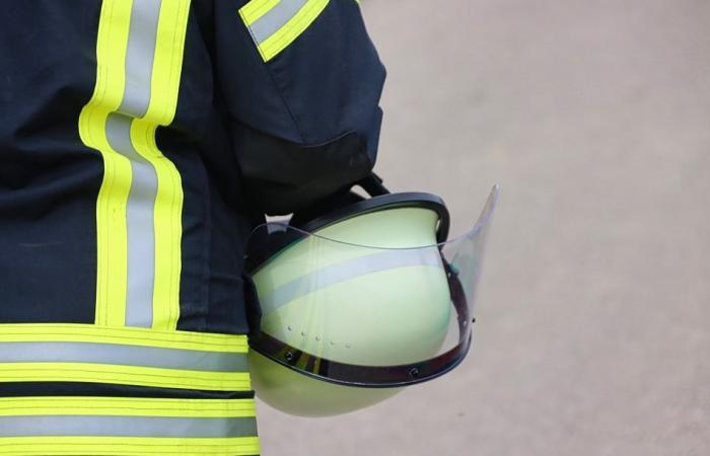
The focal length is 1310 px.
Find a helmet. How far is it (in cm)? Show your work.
Pixel: (361, 302)
Endpoints: (252, 375), (497, 193)
Span in pixels = √((497 - 252)² + (375 - 193)²) = 305 px
Actual span ≈ 31.0 cm
Depth = focal length · actual span / span in pixels = 1310 · 31.0 / 305 = 133.1 cm
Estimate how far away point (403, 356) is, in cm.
132.2
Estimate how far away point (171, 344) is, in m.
1.108
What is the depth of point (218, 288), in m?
1.158
